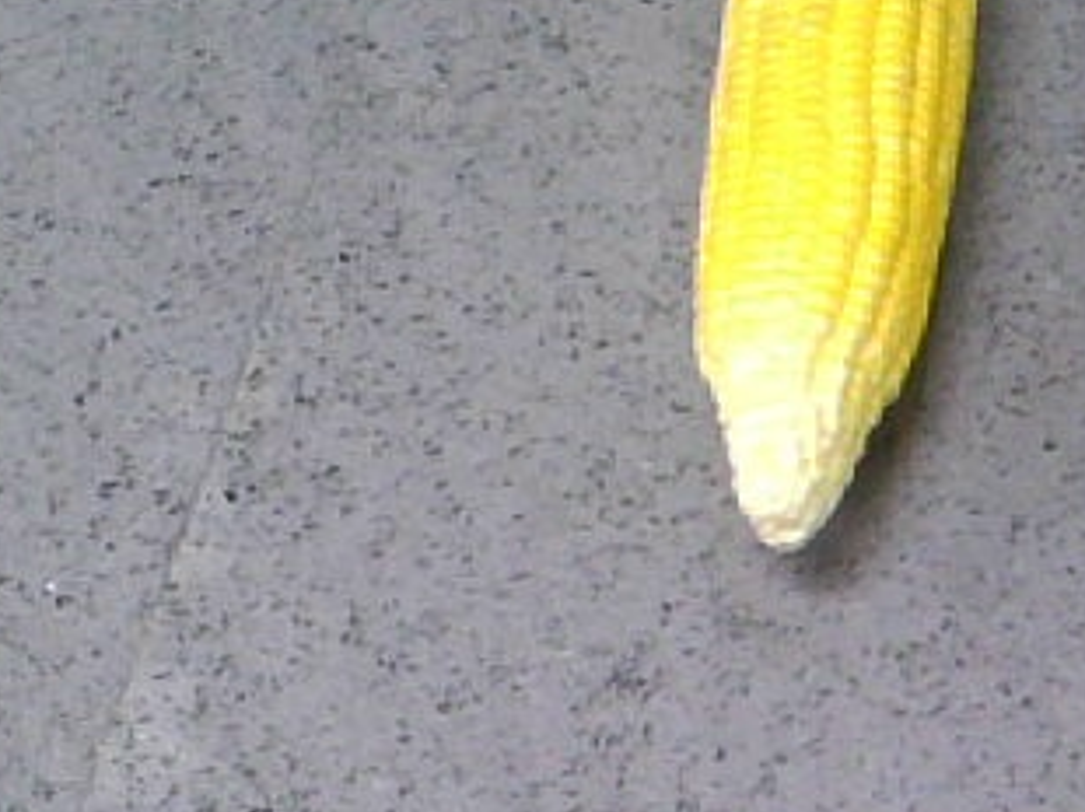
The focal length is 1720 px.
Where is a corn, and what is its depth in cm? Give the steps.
Location: (845, 54)
Endpoints: (708, 170), (946, 206)
Apparent size = sqrt((946 - 708)^2 + (206 - 170)^2) = 241 px
Real size: about 4.4 cm
Depth = focal length * real size / apparent size = 1720 * 4.4 / 241 = 31.4 cm
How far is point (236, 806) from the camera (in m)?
0.28
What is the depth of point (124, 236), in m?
0.35
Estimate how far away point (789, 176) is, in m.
0.30
